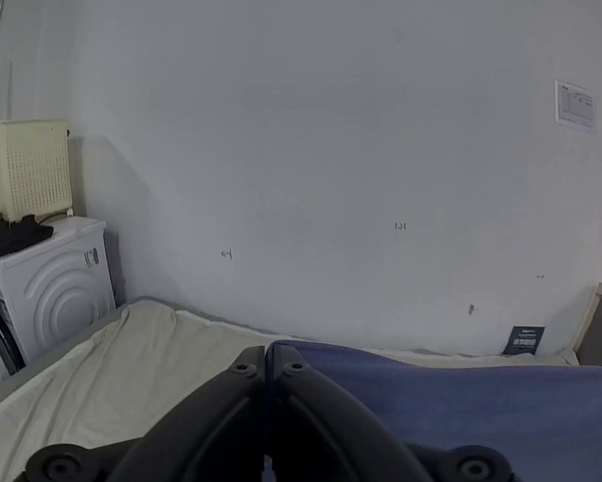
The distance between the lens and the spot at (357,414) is 3 inches.
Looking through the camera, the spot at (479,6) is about 26 inches away.
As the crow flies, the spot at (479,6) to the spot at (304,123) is 30 inches.
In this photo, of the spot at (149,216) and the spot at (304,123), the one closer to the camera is the spot at (304,123).
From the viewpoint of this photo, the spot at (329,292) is 43 inches away.
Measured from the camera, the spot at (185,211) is 44 inches away.
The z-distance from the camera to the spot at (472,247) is 36 inches.
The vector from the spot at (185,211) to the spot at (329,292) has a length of 26 inches.
